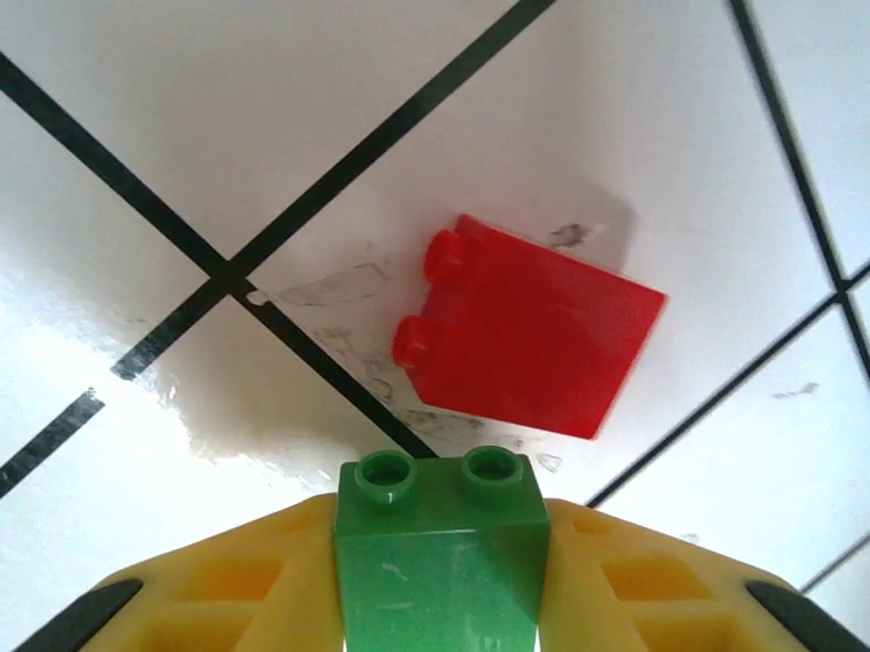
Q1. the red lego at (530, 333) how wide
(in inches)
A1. The true width of the red lego at (530, 333) is 1.6 inches.

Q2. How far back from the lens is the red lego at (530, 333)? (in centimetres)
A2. Seen from the camera, the red lego at (530, 333) lies at a depth of 9.2 centimetres.

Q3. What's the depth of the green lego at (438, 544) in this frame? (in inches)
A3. Relative to the camera, the green lego at (438, 544) sits at a depth of 3.2 inches.

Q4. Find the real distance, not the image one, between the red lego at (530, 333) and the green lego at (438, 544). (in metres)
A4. The 3D distance between the red lego at (530, 333) and the green lego at (438, 544) comes to 0.037 metres.

